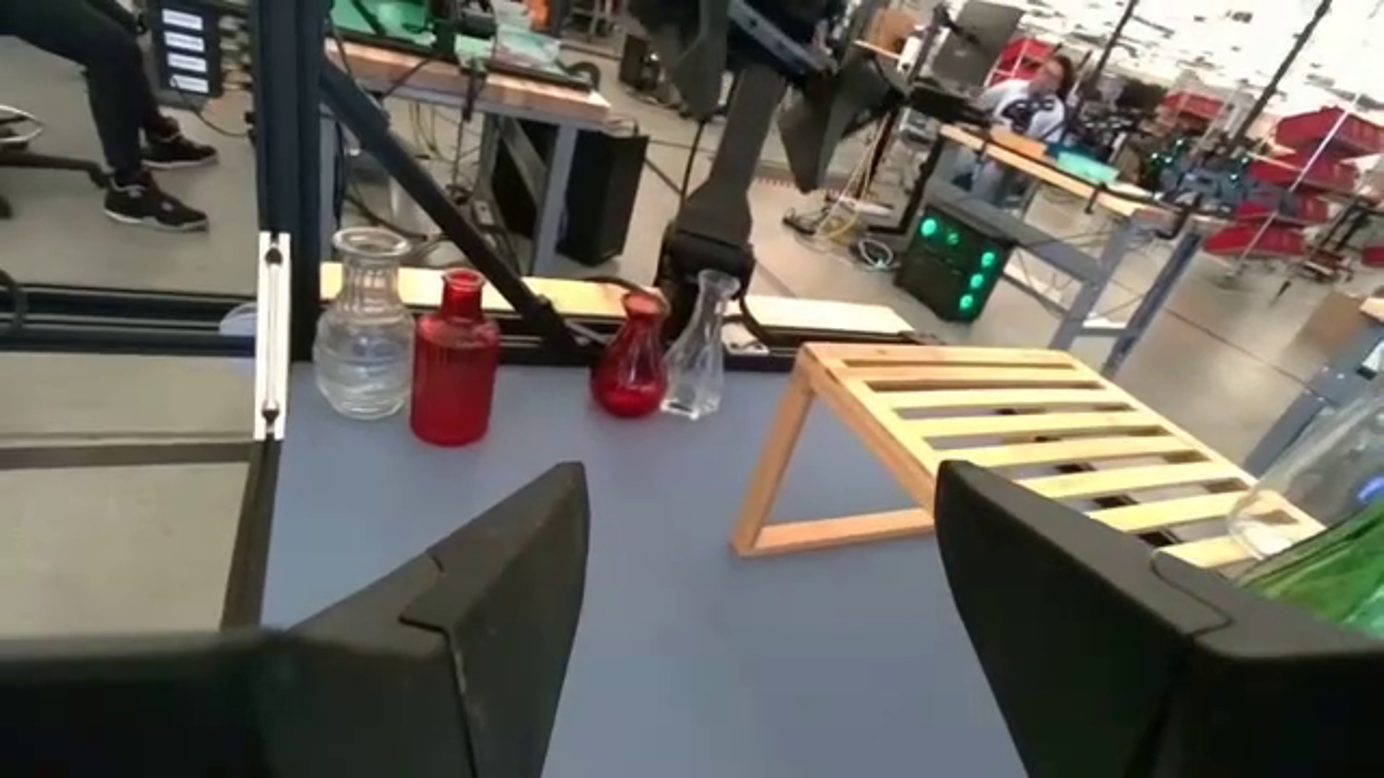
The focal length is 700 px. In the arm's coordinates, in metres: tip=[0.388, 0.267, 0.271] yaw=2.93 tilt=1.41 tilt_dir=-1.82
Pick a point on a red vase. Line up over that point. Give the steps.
Red vase: at (459, 336)
Where the gripper would land: below the image
Gap right in the image: about -0.136 m
Gap up in the image: about 0.351 m
Image right, in the arm's axes = (cos(yaw), sin(yaw)) = (cos(2.93), sin(2.93)) = (-0.978, 0.210)
Image up, in the arm's axes = (-sin(yaw), cos(yaw)) = (-0.210, -0.978)
Move = gap right * image right + gap up * image up = -0.136 * (-0.978, 0.210) + 0.351 * (-0.210, -0.978) = (0.059, -0.372) m
Target = tip + move = (0.388, 0.267) + (0.059, -0.372) = (0.447, -0.105) m
Length of the move = sqrt(0.059^2 + (-0.372)^2) = 0.377 m
Lined up to begin with (within 0.02 m)? 0.377 >= 0.02, so no
